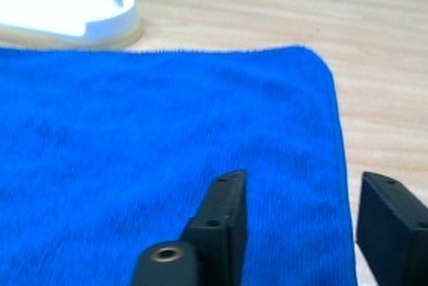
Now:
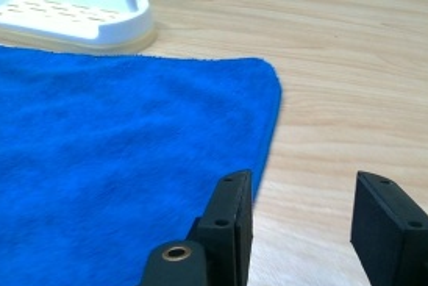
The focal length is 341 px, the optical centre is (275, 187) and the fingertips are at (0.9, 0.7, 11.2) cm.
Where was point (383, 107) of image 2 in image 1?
[362, 96]
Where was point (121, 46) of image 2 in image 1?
[109, 41]
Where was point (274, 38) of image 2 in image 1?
[258, 32]
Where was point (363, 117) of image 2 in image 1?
[343, 106]
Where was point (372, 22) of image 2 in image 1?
[353, 16]
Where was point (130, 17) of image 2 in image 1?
[116, 14]
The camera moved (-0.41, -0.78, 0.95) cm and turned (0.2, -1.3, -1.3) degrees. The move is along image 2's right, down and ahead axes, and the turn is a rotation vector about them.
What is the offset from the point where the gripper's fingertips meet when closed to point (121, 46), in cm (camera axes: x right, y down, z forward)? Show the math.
Match in image 1: (109, 41)
Lens distortion: small
With the camera's turn undone = (109, 41) rotated by (-0.2, 1.3, 1.3) degrees = (122, 40)
Parallax in y = 40 - 46 = -6 px, too small to triangulate
Depth: about 26.4 cm
Right of the camera: about -12.1 cm
Down from the camera: about -11.0 cm
Offset = (right, down, depth) - fingertips = (-12.1, -11.0, 26.4) - (0.9, 0.7, 11.2) = (-13.0, -11.7, 15.2) cm
Between the fingers? no
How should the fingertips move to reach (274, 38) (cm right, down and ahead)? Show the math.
Match in image 1: (258, 32)
Lens distortion: small
With the camera's turn undone = (258, 32) rotated by (-0.2, 1.3, 1.3) degrees = (269, 33)
Parallax in x = 269 - 274 = -5 px, too small to triangulate
Depth: about 29.2 cm
Right of the camera = (x - centre x) * depth / focal length = (274 - 275) * 29.2 / 341 = -0.1 cm
Down from the camera = (y - centre y) * depth / focal length = (38 - 187) * 29.2 / 341 = -12.8 cm
Offset = (right, down, depth) - fingertips = (-0.1, -12.8, 29.2) - (0.9, 0.7, 11.2) = (-1.0, -13.5, 18.0) cm
Between the fingers? no
